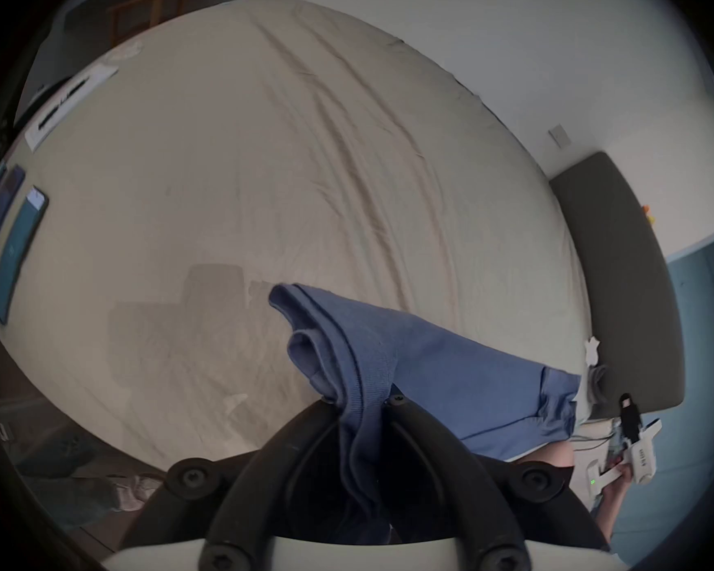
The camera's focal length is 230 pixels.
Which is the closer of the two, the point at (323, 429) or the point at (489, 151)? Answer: The point at (323, 429)
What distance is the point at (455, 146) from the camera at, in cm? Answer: ~41.2 centimetres
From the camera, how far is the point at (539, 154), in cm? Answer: ~99.3 centimetres
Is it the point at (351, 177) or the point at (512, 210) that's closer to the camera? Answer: The point at (351, 177)
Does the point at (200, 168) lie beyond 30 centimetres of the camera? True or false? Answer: False
